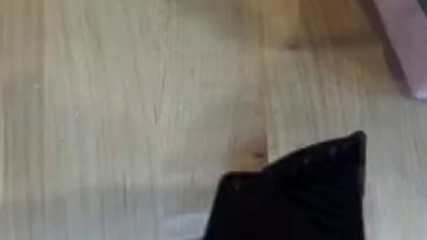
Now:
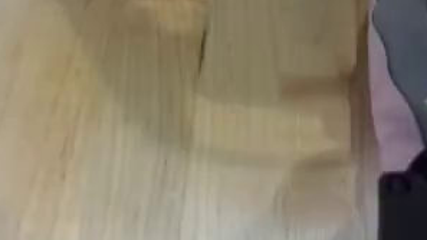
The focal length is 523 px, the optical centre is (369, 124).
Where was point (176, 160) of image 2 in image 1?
out of view
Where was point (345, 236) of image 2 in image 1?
[236, 1]
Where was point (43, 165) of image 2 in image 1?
out of view
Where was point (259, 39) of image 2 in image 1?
out of view
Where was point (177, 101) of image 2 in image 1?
out of view
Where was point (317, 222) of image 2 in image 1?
out of view
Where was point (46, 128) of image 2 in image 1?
out of view
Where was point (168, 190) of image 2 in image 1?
out of view
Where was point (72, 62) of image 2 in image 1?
out of view
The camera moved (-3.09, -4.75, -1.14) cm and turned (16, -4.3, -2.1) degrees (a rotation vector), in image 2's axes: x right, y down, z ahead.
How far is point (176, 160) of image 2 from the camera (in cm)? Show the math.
Match in image 1: out of view, so can't triangulate
Estimated depth ≈ 27.4 cm
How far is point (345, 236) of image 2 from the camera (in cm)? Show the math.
Match in image 1: (236, 1)
Lens distortion: small
With the camera's turn undone = (236, 1) rotated by (-16, 4.3, 2.1) degrees = (282, 146)
Shift in y = 146 - 236 = -90 px
Pixels from centre = 146 - 124 = 22 px
Depth = (focal length · move down - pixels from centre · move ahead) / shift = (523 · (-4.75) - 22 · (-1.14)) / (-90) = (-2484.25 - (-25.08)) / (-90) = -2459.17 / (-90) = 27.3 cm
